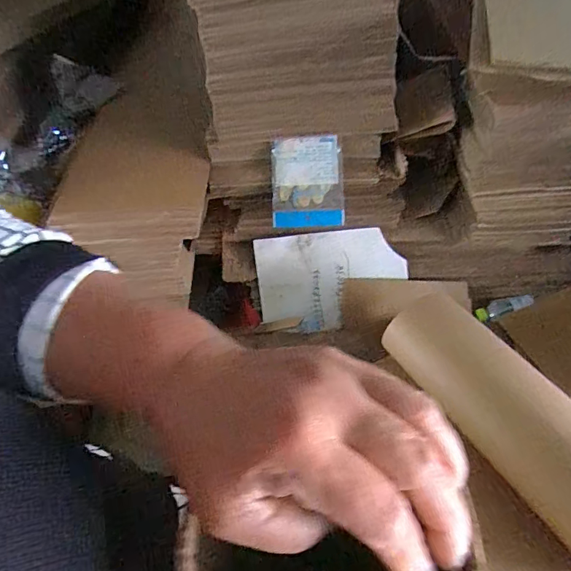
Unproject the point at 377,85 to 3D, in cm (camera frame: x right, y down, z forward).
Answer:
(16.5, -36.0, 78.7)

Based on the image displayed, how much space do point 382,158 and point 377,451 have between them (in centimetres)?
76.5

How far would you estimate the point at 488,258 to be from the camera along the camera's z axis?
2.975ft

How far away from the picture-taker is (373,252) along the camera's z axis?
3.056 ft

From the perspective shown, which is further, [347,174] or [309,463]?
[347,174]

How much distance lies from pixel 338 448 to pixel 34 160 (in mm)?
1003

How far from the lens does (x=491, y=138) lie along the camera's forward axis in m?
0.791

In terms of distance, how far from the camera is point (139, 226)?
2.661 feet

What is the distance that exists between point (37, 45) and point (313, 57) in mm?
633

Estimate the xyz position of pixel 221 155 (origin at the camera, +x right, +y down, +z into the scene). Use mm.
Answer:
(-127, -259, 876)

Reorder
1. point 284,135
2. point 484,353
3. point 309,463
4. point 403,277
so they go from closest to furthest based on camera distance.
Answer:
point 309,463
point 484,353
point 284,135
point 403,277

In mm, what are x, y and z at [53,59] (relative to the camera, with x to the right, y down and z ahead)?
(-518, -504, 979)

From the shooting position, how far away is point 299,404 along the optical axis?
175mm

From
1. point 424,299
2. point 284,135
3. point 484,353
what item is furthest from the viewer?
point 284,135

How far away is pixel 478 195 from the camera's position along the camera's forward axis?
0.833 m

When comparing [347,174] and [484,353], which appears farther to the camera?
[347,174]

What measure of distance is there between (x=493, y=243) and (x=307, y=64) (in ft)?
1.644

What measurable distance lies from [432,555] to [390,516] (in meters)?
0.038

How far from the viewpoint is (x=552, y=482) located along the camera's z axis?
0.590 m

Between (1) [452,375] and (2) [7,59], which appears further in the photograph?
(2) [7,59]

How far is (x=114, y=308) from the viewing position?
0.244 m

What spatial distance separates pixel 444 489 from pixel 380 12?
2.460 feet

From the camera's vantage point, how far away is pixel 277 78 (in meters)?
0.789
